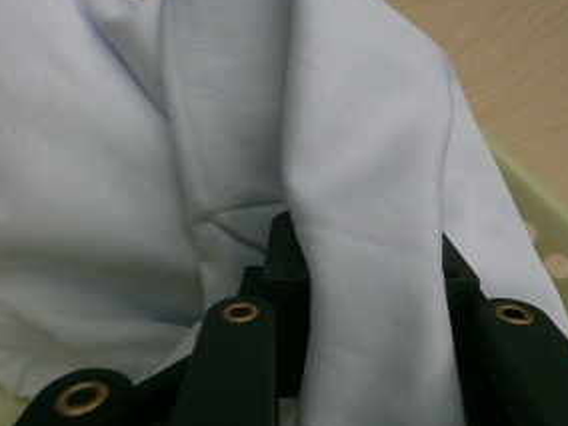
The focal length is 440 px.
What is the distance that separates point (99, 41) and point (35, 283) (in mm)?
72

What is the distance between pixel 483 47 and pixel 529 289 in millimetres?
315

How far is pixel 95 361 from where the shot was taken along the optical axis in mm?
134

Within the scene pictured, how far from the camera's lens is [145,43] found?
0.379 ft

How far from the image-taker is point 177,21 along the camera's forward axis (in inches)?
4.51

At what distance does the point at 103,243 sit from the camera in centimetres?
11.9

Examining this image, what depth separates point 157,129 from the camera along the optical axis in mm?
122

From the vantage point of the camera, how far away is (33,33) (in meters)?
0.13

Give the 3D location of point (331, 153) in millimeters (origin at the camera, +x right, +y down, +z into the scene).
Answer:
(10, -12, 88)

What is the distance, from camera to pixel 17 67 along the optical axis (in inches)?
4.79

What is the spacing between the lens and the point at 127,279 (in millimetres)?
127

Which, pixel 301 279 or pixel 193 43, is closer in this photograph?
pixel 301 279

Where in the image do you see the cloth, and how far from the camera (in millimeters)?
[189,125], 110 millimeters

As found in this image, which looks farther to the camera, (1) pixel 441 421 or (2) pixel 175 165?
(2) pixel 175 165

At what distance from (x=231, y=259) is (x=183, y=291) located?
0.068ft

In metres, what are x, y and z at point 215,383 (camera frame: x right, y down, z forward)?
(-0.009, 0.022, 0.057)

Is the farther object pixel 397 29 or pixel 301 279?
pixel 397 29

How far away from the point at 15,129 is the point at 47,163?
0.01m
